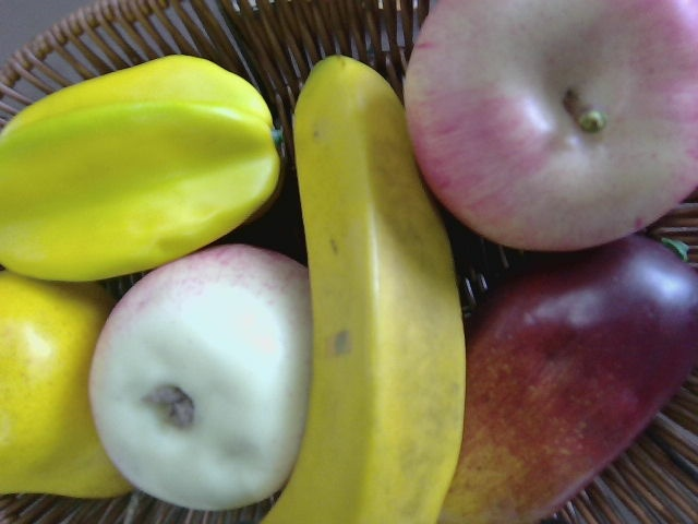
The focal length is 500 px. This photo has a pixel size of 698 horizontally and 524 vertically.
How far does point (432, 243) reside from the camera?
136 millimetres

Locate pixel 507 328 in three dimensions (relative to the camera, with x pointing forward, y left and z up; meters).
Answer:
(0.146, -0.046, -0.020)

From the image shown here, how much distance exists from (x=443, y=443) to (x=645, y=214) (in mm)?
75

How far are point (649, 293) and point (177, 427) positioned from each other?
134 millimetres

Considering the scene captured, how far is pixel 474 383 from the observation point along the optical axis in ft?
0.482

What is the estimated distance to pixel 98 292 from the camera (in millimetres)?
167

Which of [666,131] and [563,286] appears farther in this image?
[563,286]

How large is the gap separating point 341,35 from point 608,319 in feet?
0.422

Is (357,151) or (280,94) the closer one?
(357,151)

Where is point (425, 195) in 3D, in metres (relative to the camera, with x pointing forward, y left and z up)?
(0.139, -0.021, 0.018)

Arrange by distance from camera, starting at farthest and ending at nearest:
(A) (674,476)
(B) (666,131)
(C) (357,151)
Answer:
(A) (674,476) > (C) (357,151) > (B) (666,131)

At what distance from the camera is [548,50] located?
11.2cm

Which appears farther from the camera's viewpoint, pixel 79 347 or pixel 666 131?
pixel 79 347

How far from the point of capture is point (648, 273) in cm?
14.0

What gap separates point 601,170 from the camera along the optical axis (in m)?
0.116

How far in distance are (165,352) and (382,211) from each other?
6.9cm

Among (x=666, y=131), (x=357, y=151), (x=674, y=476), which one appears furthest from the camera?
(x=674, y=476)

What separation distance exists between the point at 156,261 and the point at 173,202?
1.9 centimetres

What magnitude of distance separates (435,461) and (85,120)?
0.132 metres

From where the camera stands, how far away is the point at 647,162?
114mm

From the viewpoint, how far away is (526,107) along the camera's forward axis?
0.115 m

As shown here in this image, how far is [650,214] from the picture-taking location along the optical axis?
0.398 feet

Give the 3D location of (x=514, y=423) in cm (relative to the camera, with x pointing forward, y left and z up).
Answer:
(14.2, -4.6, -4.6)
